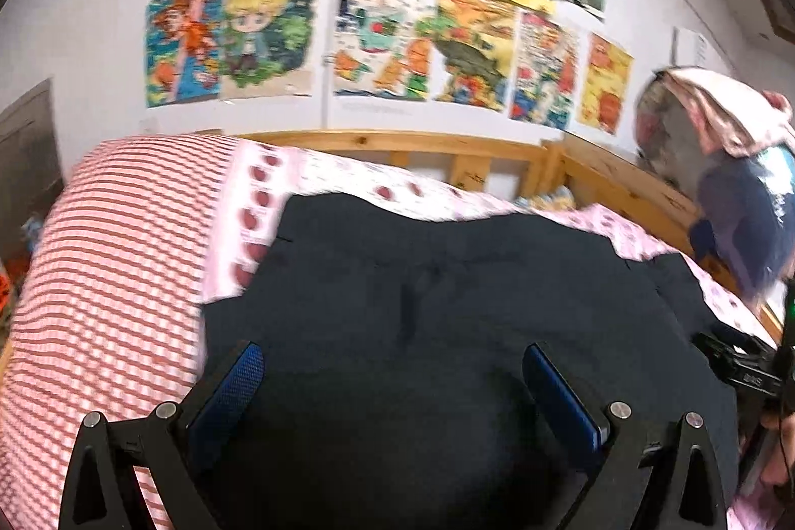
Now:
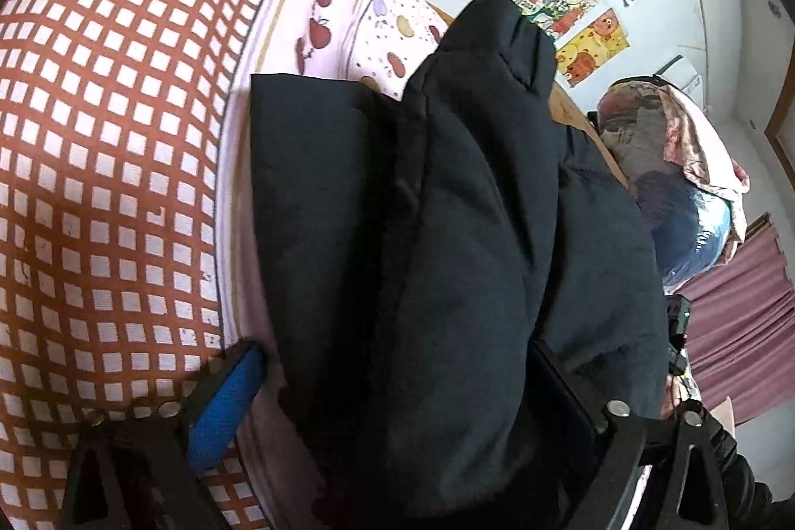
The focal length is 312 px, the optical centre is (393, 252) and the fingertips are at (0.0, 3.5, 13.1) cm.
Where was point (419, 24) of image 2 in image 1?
[363, 192]
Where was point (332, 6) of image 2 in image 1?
[261, 225]
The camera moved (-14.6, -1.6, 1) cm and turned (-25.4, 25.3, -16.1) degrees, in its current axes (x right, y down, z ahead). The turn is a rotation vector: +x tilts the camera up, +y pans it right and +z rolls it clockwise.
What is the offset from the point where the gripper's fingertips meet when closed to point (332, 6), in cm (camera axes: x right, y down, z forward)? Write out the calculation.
Match in image 1: (261, 225)
Lens distortion: large, but it mostly cancels out here
Corrected for the turn = (261, 225) rotated by (25.4, -25.3, 16.1) degrees = (27, -76)
Disparity in x = 27 - 332 = -305 px
Pixels from centre = 27 - 393 = -366 px
Depth = (focal length * move right - pixels from centre * move ahead) / disparity = (312 * (-14.6) - (-366) * 1) / (-305) = (-4555.2 - (-366)) / (-305) = -4189.2 / (-305) = 13.7 cm
Right of the camera: about -3.6 cm
Down from the camera: about -14.3 cm
Offset = (right, down, depth) - fingertips = (-3.6, -14.3, 13.7) - (0.0, 3.5, 13.1) = (-3.6, -17.8, 0.6) cm
If I closed now, would that point be between the fingertips? no
